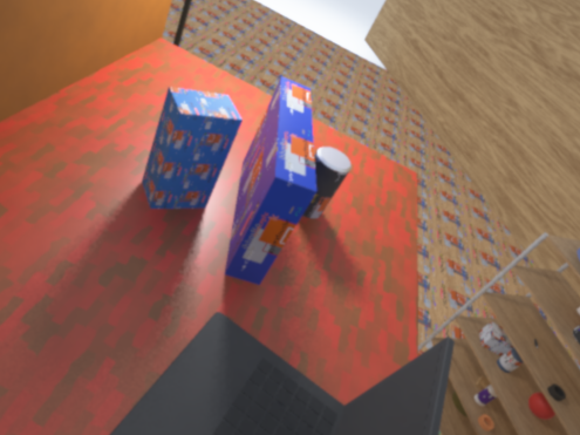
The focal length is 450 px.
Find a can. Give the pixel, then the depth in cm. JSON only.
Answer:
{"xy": [327, 178], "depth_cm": 75.6}

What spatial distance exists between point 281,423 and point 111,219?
35.3 centimetres

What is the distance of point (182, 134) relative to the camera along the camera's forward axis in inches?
23.28

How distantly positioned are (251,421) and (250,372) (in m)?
0.06

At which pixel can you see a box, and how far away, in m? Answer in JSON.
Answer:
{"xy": [189, 148], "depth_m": 0.615}

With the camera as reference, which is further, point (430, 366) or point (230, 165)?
point (230, 165)

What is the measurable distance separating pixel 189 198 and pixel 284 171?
0.697 ft

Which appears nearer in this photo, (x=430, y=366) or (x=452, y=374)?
(x=430, y=366)

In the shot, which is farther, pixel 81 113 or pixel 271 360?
pixel 81 113

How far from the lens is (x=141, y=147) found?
765 millimetres

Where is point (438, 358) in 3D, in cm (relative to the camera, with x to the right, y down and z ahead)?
(14.2, 13.4, 43.7)

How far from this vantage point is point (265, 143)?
67.4 cm

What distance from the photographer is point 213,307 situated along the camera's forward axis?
1.955 feet

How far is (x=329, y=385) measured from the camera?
1.931 ft

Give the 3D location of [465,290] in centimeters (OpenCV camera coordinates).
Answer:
(97.3, 40.0, 252.5)

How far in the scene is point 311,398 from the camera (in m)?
0.55

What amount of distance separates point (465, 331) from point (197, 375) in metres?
1.48

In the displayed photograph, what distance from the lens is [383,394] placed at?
1.595 ft

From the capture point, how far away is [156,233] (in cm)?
64.3
